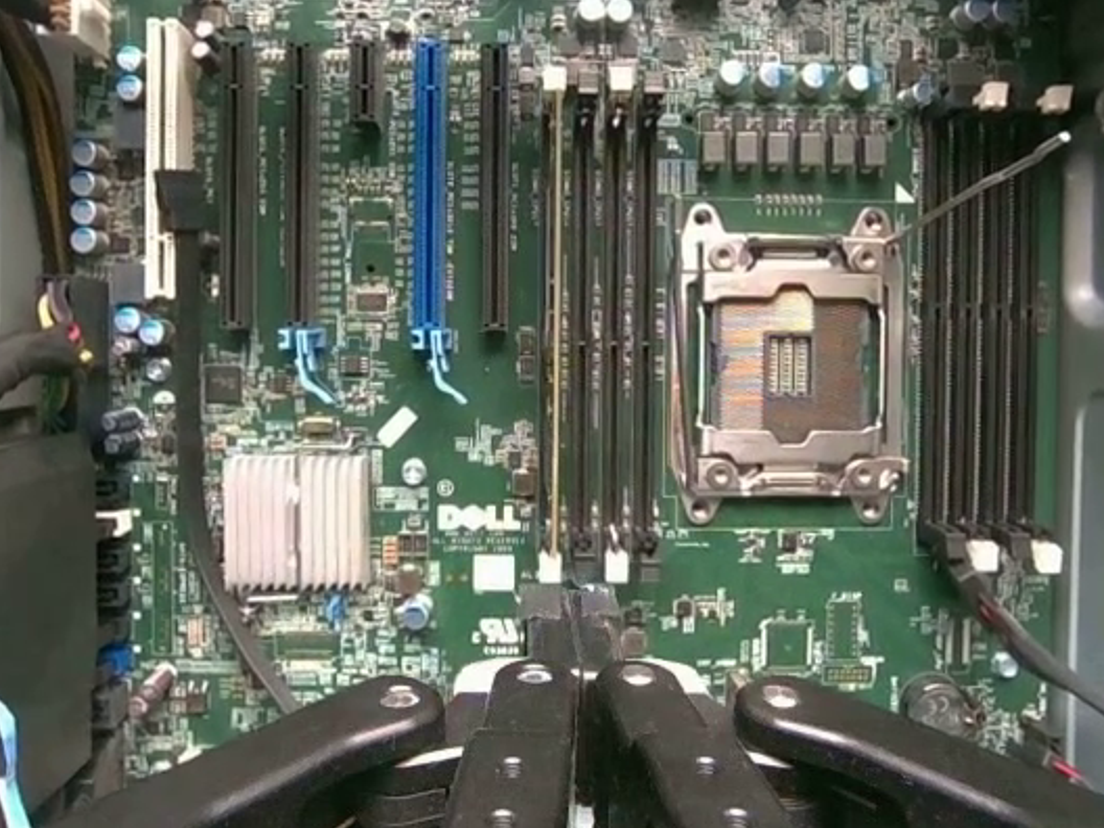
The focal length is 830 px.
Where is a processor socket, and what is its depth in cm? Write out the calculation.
Pixel: (787, 348)
Edge pixels: (788, 237), (788, 496)
Apparent size = 496 - 237 = 259 px
Physical size ~ 8.5 cm
Depth = focal length * physical size / apparent size = 830 * 8.5 / 259 = 27.2 cm
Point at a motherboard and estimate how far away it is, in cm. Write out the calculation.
Pixel: (578, 302)
Edge pixels: (115, 348), (1053, 319)
Apparent size = sqrt((1053 - 115)**2 + (348 - 319)**2) = 938 px
Physical size ~ 30.7 cm
Depth = focal length * physical size / apparent size = 830 * 30.7 / 938 = 27.2 cm
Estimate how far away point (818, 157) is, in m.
0.266
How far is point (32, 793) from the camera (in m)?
0.215
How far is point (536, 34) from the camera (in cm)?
27.0
